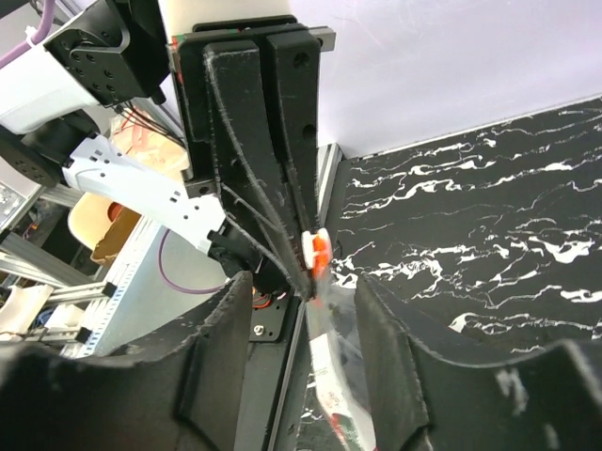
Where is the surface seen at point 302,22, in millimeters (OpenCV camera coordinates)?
(-4, -317, 558)

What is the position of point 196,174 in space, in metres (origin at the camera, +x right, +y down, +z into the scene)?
(-0.063, -0.032, 0.213)

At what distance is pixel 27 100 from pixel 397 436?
1.325 feet

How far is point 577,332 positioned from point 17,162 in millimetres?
605

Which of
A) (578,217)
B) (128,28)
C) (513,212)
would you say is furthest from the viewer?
(513,212)

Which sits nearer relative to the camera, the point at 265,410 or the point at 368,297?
the point at 368,297

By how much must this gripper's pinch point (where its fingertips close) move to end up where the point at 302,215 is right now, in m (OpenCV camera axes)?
(0.001, -0.026, 0.033)

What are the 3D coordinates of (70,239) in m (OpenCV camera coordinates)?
(-1.646, 0.068, 2.560)

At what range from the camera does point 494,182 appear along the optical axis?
0.485m

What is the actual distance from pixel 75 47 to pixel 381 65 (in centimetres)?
45.6

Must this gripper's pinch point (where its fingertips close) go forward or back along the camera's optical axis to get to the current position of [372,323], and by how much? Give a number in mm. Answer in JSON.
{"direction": "back", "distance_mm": 45}

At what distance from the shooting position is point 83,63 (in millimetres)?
252

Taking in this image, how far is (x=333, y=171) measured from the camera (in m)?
0.689

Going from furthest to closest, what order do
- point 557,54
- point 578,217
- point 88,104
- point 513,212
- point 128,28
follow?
point 557,54 → point 513,212 → point 578,217 → point 88,104 → point 128,28

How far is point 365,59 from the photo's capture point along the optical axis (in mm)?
581

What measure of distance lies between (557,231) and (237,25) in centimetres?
40.3

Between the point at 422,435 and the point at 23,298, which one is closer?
the point at 422,435

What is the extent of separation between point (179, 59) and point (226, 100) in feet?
0.085

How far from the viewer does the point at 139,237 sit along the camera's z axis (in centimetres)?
92.0

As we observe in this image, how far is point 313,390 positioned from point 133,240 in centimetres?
68.6

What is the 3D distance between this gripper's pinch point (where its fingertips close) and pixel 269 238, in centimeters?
5.8

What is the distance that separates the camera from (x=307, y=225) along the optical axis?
183 millimetres

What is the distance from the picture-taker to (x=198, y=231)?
0.462 m

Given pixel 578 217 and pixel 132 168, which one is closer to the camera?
pixel 578 217

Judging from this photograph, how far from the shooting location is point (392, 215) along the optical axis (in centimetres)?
54.2

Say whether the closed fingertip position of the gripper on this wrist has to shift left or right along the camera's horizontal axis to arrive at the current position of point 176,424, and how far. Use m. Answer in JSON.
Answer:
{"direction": "left", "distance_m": 0.021}

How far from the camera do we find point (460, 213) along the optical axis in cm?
48.3
